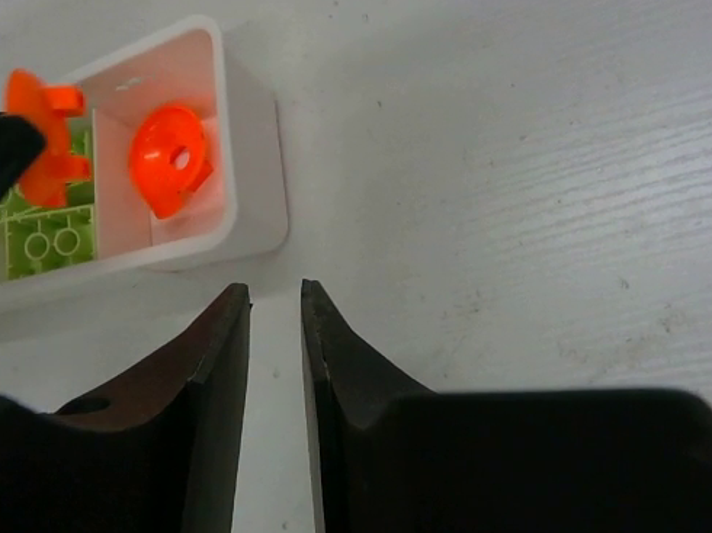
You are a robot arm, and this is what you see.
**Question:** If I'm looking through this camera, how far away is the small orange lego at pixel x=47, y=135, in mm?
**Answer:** 184 mm

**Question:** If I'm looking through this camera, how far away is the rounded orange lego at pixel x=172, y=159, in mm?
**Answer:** 283 mm

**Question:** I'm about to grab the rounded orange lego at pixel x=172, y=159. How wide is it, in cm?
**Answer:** 4.7 cm

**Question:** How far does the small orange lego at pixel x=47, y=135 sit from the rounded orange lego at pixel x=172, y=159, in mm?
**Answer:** 101 mm

